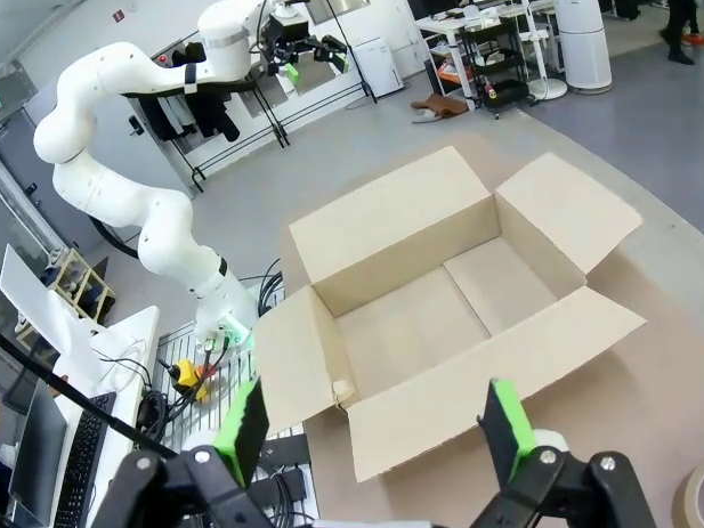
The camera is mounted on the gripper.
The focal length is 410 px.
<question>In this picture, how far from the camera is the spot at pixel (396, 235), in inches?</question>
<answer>around 26.5 inches</answer>
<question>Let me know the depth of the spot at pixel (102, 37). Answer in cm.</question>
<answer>around 296.7 centimeters</answer>
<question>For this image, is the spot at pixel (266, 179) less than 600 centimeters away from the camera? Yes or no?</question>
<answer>yes</answer>
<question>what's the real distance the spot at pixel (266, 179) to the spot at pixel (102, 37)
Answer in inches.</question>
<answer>around 89.3 inches</answer>
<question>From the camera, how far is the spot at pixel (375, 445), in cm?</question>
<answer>around 42.0 centimeters</answer>
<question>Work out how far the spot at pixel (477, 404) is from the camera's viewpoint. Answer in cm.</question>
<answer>around 40.4 centimeters</answer>
